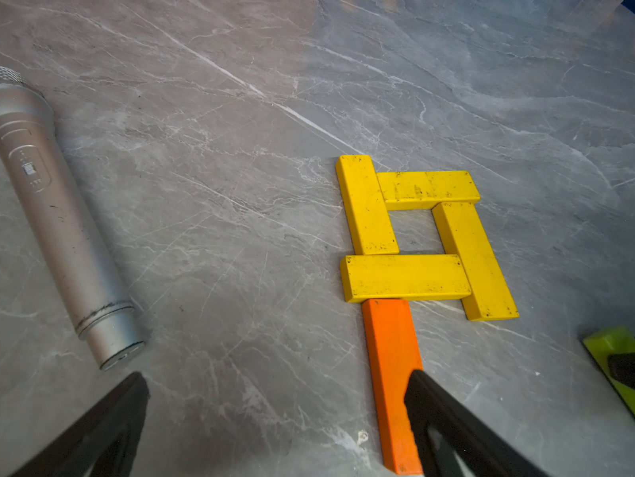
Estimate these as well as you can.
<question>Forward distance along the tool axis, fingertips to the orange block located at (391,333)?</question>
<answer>0.068m</answer>
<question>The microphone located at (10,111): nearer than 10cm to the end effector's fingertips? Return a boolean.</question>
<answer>false</answer>
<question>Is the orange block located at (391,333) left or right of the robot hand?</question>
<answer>right</answer>
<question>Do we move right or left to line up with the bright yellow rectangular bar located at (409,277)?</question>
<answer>right</answer>
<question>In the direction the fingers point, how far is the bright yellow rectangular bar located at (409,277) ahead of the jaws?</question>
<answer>0.098m</answer>
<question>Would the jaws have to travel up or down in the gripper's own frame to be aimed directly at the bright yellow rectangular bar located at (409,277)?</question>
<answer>down</answer>
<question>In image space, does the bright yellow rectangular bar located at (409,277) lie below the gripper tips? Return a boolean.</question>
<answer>false</answer>
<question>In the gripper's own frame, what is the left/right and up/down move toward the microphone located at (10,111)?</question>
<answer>left 0.191m, up 0.075m</answer>
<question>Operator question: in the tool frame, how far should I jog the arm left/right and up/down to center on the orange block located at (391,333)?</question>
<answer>right 0.074m, down 0.047m</answer>
